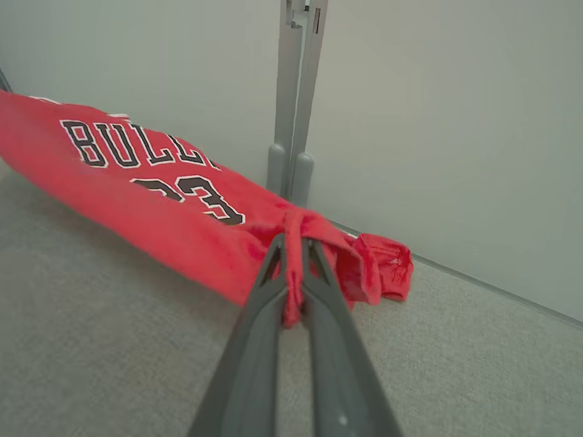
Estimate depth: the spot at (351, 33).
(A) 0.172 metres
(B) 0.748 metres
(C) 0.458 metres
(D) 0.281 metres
(C)
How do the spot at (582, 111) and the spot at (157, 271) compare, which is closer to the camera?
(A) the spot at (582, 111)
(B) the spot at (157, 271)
(B)
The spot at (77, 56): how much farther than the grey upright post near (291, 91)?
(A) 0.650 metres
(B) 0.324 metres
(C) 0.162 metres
(C)
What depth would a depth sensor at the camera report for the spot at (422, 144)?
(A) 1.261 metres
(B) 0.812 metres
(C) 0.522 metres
(C)
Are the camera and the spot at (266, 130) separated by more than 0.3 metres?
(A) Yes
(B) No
(A)
